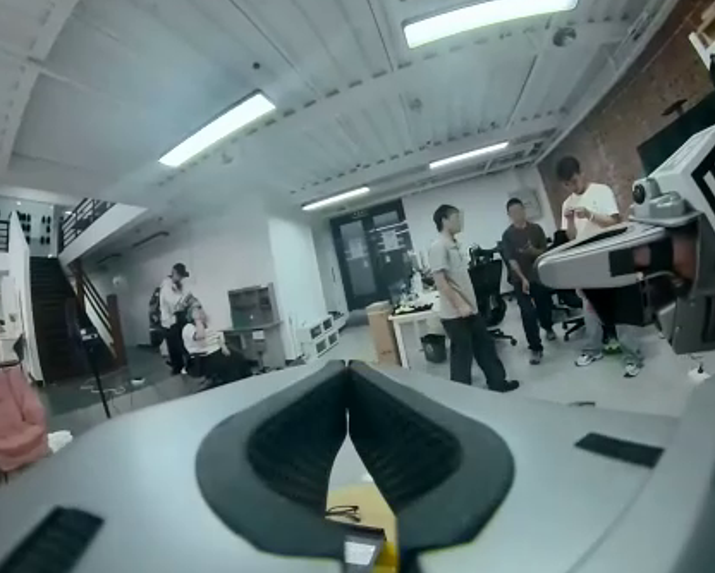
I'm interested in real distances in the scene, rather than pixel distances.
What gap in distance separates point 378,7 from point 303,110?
1.222m

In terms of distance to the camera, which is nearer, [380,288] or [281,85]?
[281,85]

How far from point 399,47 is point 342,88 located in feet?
2.117

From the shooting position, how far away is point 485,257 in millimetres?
2988

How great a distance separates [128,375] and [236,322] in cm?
185.6

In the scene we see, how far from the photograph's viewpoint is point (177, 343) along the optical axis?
300.4 centimetres

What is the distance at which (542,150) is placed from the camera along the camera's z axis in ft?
12.989

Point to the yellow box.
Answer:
(373,572)

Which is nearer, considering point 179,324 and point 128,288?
point 179,324

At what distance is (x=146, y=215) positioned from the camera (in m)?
3.275

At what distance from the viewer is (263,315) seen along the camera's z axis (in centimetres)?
395.4

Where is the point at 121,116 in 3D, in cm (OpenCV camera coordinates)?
(-204.6, -135.8, 143.3)

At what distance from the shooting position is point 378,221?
16.301ft

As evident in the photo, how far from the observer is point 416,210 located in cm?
490.7

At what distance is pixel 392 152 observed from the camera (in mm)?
3603

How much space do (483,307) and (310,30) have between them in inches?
126.12

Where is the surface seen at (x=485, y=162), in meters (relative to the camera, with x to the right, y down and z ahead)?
(2.513, -2.298, 4.374)

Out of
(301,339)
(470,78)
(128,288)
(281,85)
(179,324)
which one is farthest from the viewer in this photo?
(128,288)
